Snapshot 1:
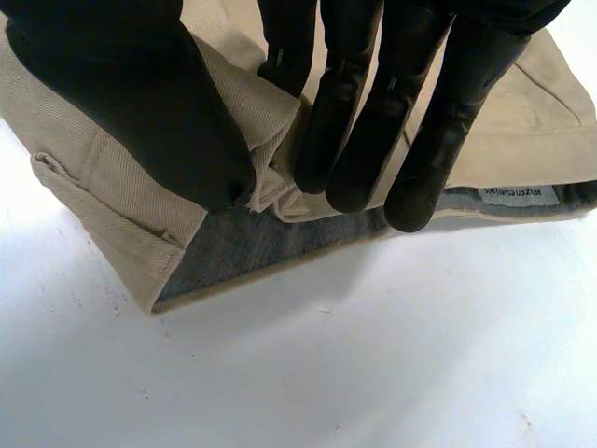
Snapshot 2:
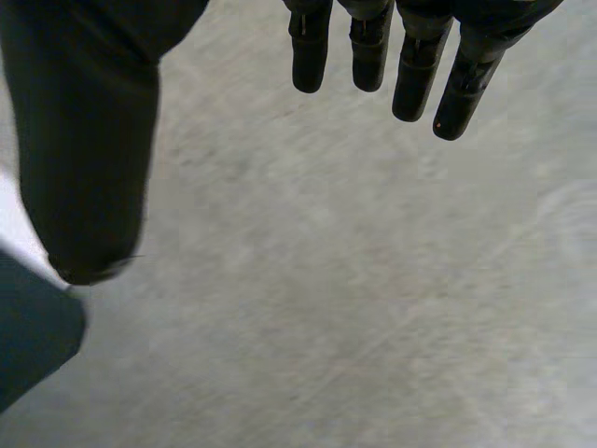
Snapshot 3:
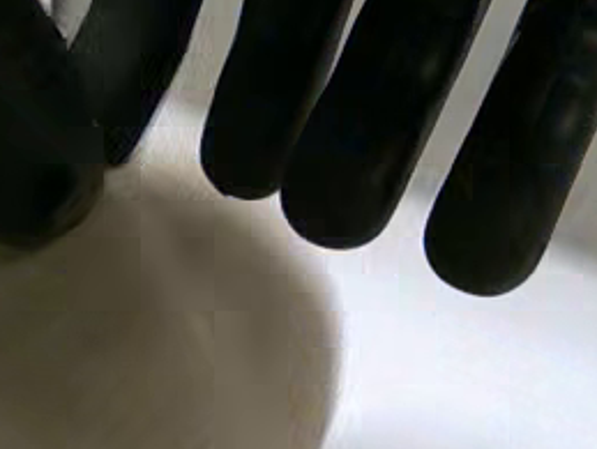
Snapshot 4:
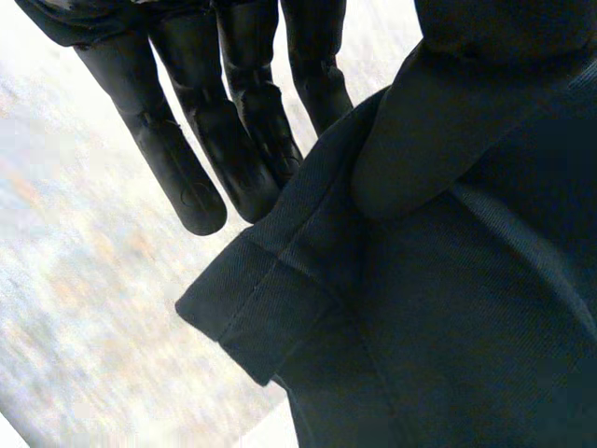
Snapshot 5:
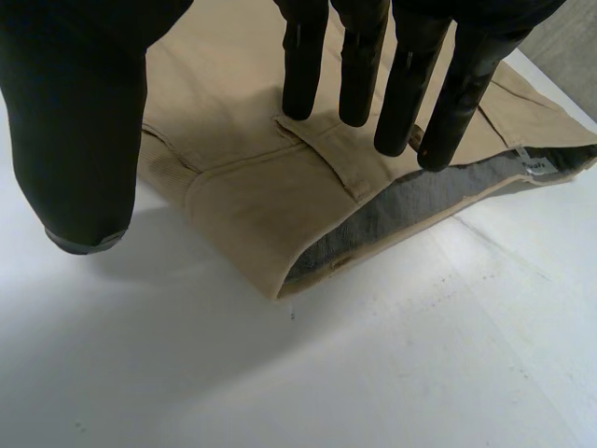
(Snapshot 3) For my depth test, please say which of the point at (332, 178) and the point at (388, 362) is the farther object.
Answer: The point at (388, 362)
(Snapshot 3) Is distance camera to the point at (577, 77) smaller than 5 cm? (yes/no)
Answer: No
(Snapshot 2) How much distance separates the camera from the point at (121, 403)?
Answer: 71.8 cm
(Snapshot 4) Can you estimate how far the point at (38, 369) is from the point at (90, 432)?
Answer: 13.7 cm
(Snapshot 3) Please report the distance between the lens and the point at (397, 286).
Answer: 40.0 cm
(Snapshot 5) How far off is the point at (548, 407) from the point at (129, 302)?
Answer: 17.8 cm
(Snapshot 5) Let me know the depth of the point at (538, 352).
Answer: 17.8 cm
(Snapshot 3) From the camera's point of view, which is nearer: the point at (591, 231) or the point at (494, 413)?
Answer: The point at (494, 413)
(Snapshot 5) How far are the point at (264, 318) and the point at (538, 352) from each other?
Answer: 14.4 cm
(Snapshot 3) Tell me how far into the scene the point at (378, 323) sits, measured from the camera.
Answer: 34.7 cm
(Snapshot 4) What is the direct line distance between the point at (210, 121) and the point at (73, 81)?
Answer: 66.7 cm
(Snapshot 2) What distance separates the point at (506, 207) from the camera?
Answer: 73.3 cm
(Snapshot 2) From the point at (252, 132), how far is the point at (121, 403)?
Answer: 58.7 cm
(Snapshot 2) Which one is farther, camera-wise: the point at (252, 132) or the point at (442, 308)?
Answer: The point at (442, 308)
